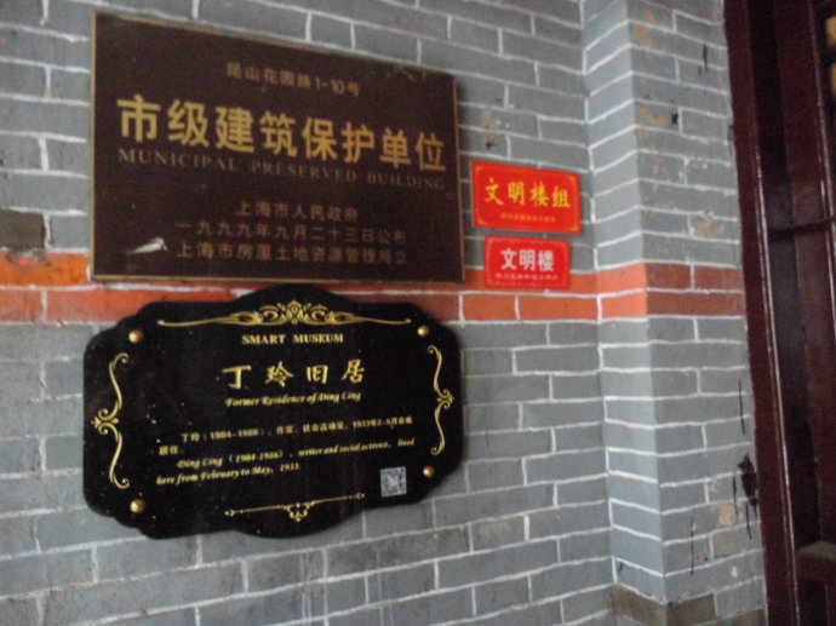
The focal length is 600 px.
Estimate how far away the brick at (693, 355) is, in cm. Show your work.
Opposite edges: (651, 355), (746, 359)
Actual span ~ 19.7 cm
Apparent span = sqrt((746 - 651)**2 + (359 - 355)**2) = 95 px
Depth = focal length * actual span / apparent span = 600 * 19.7 / 95 = 124.4 cm
